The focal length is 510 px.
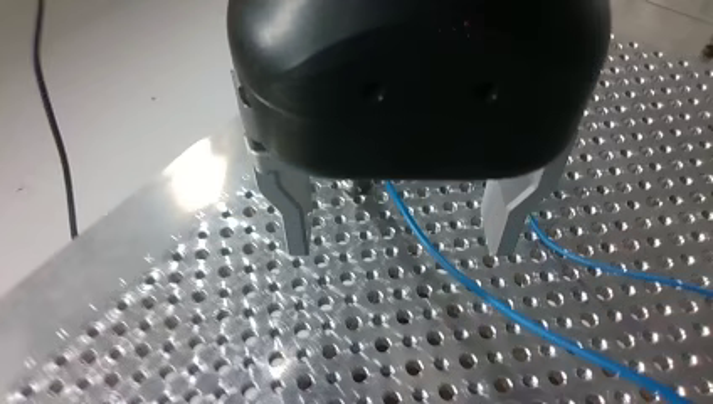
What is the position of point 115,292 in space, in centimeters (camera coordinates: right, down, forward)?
(-14.3, 4.3, 29.7)

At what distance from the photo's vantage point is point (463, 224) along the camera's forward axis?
0.317m

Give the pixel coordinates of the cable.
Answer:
(480,295)

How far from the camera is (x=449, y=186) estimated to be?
33.5 centimetres

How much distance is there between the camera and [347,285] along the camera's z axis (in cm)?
29.6

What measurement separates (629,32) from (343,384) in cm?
37.0

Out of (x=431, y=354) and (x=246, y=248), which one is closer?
(x=431, y=354)

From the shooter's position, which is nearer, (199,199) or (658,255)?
(658,255)

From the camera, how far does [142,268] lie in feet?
1.003

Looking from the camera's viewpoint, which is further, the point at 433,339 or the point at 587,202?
the point at 587,202

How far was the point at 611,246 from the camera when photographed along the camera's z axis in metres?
0.307

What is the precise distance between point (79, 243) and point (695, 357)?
356mm

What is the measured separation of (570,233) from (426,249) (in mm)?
89

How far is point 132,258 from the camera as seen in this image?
1.017ft

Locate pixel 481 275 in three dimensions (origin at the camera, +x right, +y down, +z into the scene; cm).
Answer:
(6.9, 3.3, 29.6)

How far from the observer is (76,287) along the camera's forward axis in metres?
0.300

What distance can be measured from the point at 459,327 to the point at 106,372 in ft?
0.621

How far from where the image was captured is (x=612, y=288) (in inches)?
11.42
